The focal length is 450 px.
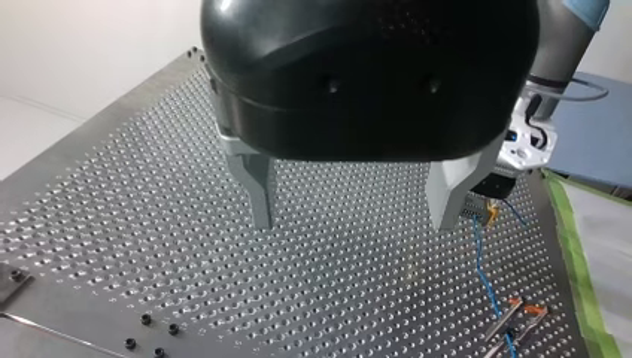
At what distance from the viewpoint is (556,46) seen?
1.647 feet

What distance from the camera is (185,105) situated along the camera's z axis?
817 millimetres

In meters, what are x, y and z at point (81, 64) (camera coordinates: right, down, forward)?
(-0.864, -0.462, 1.638)

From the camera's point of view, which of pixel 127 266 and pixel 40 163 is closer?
pixel 127 266

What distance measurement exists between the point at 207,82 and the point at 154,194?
36.3 centimetres

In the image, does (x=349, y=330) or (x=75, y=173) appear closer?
(x=349, y=330)

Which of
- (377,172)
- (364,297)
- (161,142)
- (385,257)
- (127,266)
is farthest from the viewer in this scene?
(377,172)

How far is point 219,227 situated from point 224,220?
1.7 cm

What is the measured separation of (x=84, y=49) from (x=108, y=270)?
1.380 meters

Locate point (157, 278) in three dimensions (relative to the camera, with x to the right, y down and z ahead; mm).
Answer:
(-186, 97, 516)

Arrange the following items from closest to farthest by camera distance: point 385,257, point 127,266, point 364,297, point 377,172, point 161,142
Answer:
1. point 127,266
2. point 364,297
3. point 385,257
4. point 161,142
5. point 377,172

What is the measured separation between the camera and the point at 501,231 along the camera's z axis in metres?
0.770

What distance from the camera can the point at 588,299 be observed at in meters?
0.689

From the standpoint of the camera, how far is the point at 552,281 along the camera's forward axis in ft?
2.300

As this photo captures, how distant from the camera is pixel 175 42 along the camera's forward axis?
59.59 inches

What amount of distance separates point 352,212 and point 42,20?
1.474m

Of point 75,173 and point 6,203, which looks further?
point 75,173

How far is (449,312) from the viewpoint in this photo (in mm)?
594

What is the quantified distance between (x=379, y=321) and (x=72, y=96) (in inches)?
64.42

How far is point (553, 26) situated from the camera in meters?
0.495

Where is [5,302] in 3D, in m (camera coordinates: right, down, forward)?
(-0.310, 0.107, 0.444)

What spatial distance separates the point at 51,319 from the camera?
1.462 feet

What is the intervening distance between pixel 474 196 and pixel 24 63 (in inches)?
69.07
